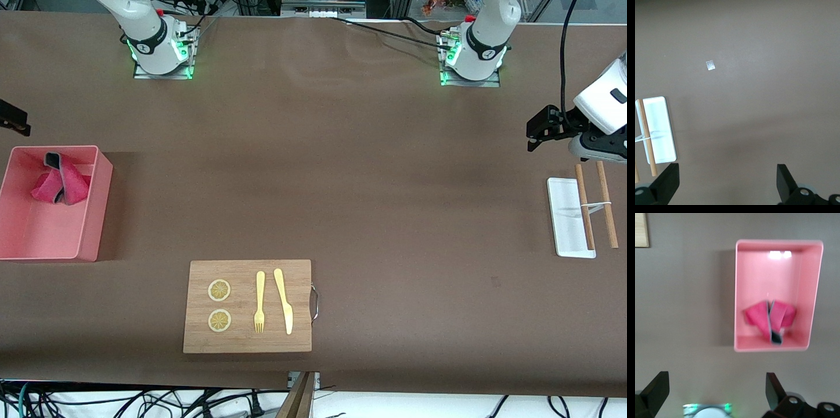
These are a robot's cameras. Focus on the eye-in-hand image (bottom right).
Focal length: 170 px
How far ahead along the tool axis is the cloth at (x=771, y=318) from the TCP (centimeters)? 39.3
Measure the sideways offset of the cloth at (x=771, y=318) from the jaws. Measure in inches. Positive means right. 6.0
